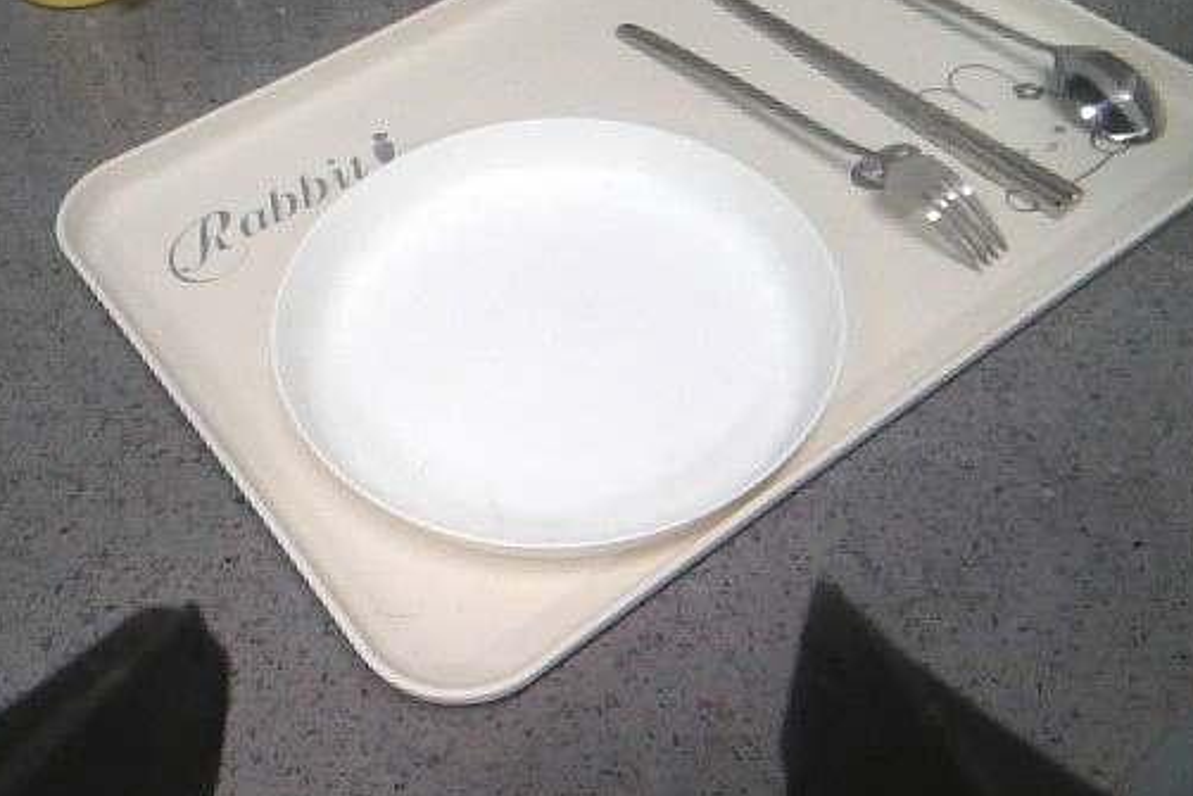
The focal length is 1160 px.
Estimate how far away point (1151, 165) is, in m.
0.423
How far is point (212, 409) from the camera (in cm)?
38.1
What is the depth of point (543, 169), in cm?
43.5
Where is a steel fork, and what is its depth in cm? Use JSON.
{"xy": [918, 184], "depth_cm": 42.3}
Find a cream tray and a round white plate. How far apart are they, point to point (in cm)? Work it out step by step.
Cream tray: at (184, 229), depth ≈ 43.6 cm
Round white plate: at (559, 331), depth ≈ 39.2 cm
Offset in the image plane ≈ 14.4 cm
Depth offset = 43.6 - 39.2 = 4.4 cm
Straight-line distance = √(offset in the image plane² + depth offset²) = √(14.4² + 4.4²) = 15.1 cm
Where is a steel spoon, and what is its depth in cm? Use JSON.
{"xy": [1103, 89], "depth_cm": 43.6}
